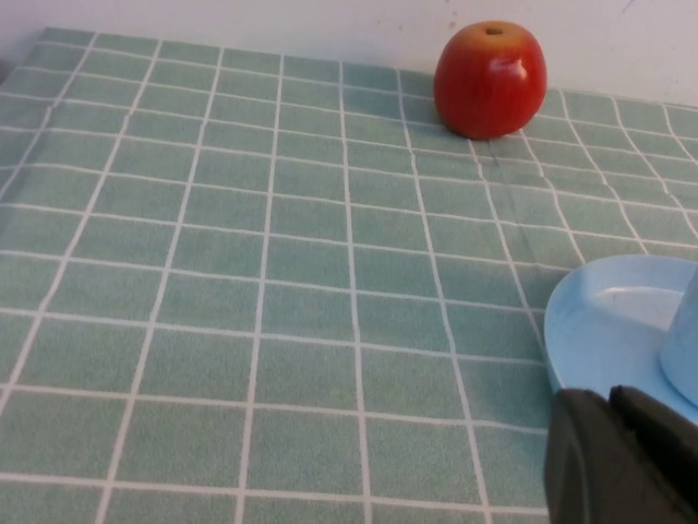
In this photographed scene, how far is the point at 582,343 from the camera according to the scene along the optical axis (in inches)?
13.37

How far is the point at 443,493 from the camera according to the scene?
0.871ft

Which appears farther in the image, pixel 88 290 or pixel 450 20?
pixel 450 20

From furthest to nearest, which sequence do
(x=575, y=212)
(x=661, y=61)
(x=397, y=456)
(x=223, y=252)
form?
1. (x=661, y=61)
2. (x=575, y=212)
3. (x=223, y=252)
4. (x=397, y=456)

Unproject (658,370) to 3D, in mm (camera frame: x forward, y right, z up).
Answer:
(335, 153, -51)

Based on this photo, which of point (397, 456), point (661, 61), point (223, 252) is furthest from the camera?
point (661, 61)

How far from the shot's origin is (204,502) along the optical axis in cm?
24.7

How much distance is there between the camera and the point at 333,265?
0.360 meters

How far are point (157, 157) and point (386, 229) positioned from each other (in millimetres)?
146

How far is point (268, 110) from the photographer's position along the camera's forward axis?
47.1 cm

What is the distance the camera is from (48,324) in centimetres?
29.6

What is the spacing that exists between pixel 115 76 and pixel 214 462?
1.040 ft

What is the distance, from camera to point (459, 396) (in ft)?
0.998

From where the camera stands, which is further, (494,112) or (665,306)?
(494,112)

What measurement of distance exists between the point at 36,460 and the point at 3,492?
0.015 metres

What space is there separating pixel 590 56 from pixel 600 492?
0.553 meters

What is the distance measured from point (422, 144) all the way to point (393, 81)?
90 millimetres

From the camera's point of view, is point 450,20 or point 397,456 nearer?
point 397,456

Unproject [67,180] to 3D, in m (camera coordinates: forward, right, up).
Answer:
(0.375, -0.159, 0.049)

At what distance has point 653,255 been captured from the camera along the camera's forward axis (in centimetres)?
37.8

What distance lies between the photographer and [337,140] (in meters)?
0.459

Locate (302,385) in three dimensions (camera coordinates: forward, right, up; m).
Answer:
(0.295, -0.022, -0.052)

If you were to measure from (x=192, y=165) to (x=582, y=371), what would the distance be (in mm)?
252
